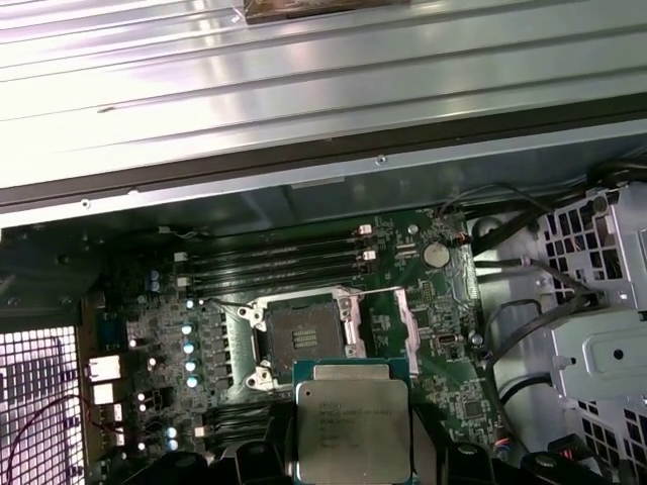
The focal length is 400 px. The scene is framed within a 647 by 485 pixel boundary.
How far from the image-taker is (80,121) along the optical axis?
374 millimetres

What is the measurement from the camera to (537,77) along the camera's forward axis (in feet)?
1.192

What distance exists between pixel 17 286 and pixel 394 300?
248 mm

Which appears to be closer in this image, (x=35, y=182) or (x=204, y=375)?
(x=35, y=182)

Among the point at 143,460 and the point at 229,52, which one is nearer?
the point at 143,460

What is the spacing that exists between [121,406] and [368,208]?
0.801 feet

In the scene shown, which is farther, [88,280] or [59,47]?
[59,47]

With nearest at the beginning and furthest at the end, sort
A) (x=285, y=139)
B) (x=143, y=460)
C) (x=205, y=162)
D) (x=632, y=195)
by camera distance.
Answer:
1. (x=205, y=162)
2. (x=632, y=195)
3. (x=143, y=460)
4. (x=285, y=139)

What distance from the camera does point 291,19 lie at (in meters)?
0.378

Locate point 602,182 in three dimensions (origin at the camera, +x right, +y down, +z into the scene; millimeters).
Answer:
(190, -45, 268)

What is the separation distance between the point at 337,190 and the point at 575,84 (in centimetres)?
27.4

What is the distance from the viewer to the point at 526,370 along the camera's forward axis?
323 mm

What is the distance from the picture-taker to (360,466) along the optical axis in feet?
0.486

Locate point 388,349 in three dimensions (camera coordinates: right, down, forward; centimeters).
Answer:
(5.3, 8.0, 31.7)

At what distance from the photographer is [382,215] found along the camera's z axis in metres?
0.330

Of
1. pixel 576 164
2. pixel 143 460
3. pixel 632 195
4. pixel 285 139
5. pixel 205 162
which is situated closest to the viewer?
pixel 205 162

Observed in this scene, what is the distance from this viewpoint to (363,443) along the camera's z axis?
0.489 feet

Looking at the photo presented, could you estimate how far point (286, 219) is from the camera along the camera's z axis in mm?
309

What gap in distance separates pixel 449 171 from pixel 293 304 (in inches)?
6.25

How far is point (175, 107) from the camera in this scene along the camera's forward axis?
373 millimetres

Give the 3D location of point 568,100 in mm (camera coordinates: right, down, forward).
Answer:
(224, -135, 360)

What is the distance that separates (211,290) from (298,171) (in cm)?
17.6
